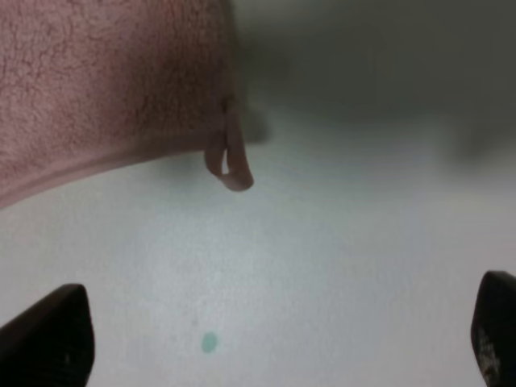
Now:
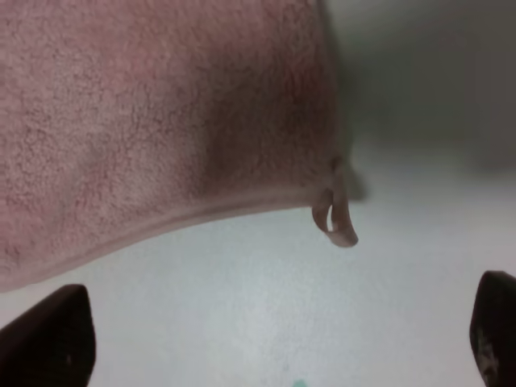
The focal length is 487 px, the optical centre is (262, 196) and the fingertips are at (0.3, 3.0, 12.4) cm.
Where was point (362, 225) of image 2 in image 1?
[261, 166]
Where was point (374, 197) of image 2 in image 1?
[273, 137]
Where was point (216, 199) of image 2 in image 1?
[101, 148]
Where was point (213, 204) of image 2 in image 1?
[98, 154]
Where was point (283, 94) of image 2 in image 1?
[164, 27]
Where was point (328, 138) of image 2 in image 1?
[216, 74]
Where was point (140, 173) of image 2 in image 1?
[13, 124]
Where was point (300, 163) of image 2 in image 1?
[187, 103]
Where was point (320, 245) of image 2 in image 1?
[218, 191]
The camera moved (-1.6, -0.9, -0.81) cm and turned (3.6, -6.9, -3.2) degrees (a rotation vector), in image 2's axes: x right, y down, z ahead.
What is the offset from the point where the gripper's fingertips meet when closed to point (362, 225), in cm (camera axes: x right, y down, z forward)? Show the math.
Same point in image 1: (261, 166)
Lens distortion: small
Corrected for the turn = (261, 166) rotated by (-3.6, 6.9, 3.2) degrees = (321, 198)
Disparity in x = 321 − 362 = -41 px
Pixels from centre = 321 − 262 = 59 px
Depth = (focal length × move right − pixels from centre × move ahead) ÷ disparity = (487 × (-1.6) − 59 × (-0.81)) ÷ (-41) = (-779.2 − (-47.79)) ÷ (-41) = -731.41 ÷ (-41) = 17.8 cm
Right of the camera = (x − centre x) × depth ÷ focal length = (362 − 262) × 17.8 ÷ 487 = 3.7 cm
Down from the camera = (y − centre y) × depth ÷ focal length = (225 − 196) × 17.8 ÷ 487 = 1.1 cm
From the fingertips = (right, down, depth) − fingertips = (3.7, 1.1, 17.8) − (0.3, 3.0, 12.4) = (3.4, -1.9, 5.4) cm
Between the fingers? no
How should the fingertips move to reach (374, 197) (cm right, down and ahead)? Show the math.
Same point in image 1: (273, 137)
Lens distortion: small
Corrected for the turn = (273, 137) rotated by (-3.6, 6.9, 3.2) degrees = (334, 170)
Disparity in x = 334 − 374 = -40 px
Pixels from centre = 334 − 262 = 72 px
Depth = (focal length × move right − pixels from centre × move ahead) ÷ disparity = (487 × (-1.6) − 72 × (-0.81)) ÷ (-40) = (-779.2 − (-58.32)) ÷ (-40) = -720.88 ÷ (-40) = 18.0 cm
Right of the camera = (x − centre x) × depth ÷ focal length = (374 − 262) × 18.0 ÷ 487 = 4.1 cm
Down from the camera = (y − centre y) × depth ÷ focal length = (197 − 196) × 18.0 ÷ 487 = 0.0 cm
From the fingertips = (right, down, depth) − fingertips = (4.1, 0.0, 18.0) − (0.3, 3.0, 12.4) = (3.8, -3.0, 5.6) cm
Between the fingers? no
